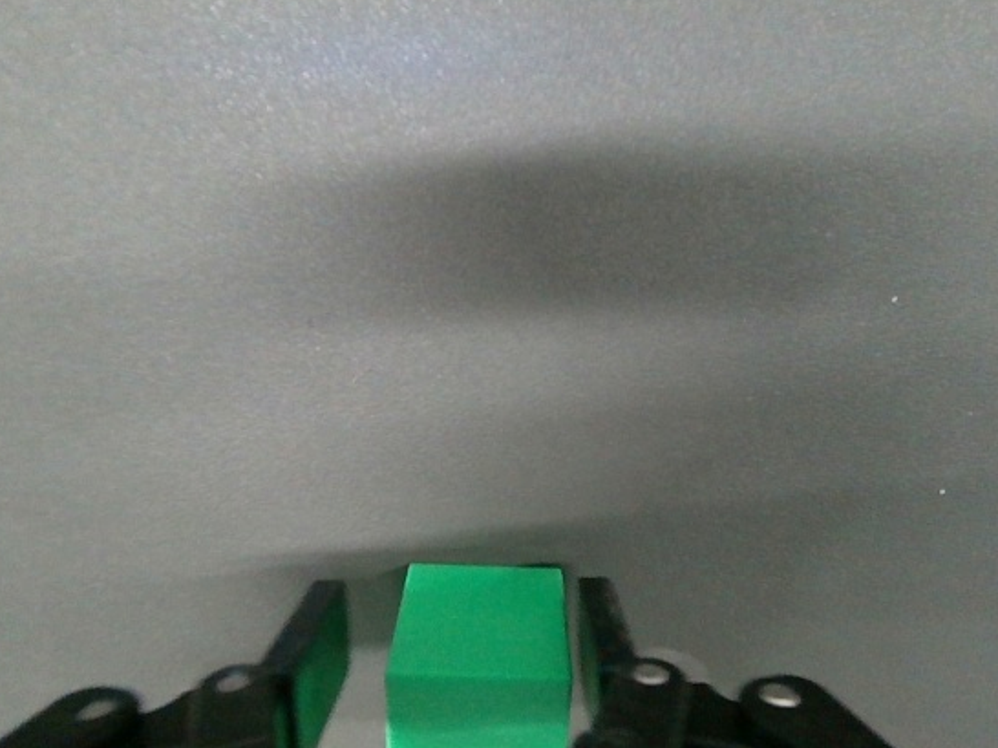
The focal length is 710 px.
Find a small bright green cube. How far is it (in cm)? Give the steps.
Location: (476, 683)
Edge pixels: (386, 686), (571, 686)
Apparent size = 571 - 386 = 185 px
Actual size ≈ 3.4 cm
Depth = focal length · actual size / apparent size = 710 · 3.4 / 185 = 13.0 cm
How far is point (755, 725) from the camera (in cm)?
10.2
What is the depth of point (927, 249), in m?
0.134
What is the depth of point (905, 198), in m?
0.131
